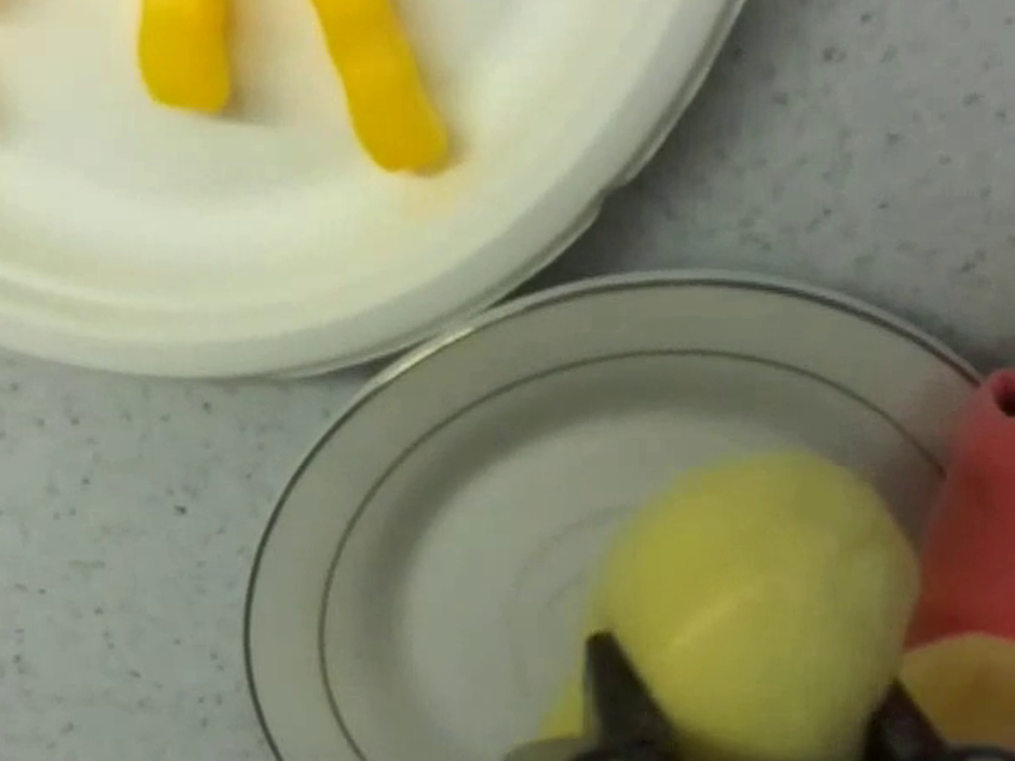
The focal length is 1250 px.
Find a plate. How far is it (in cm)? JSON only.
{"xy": [449, 596], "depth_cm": 24.3}
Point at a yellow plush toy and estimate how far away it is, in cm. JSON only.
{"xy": [765, 569], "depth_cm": 14.6}
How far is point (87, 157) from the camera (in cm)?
19.6
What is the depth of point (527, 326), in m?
0.202
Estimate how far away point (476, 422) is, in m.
0.216
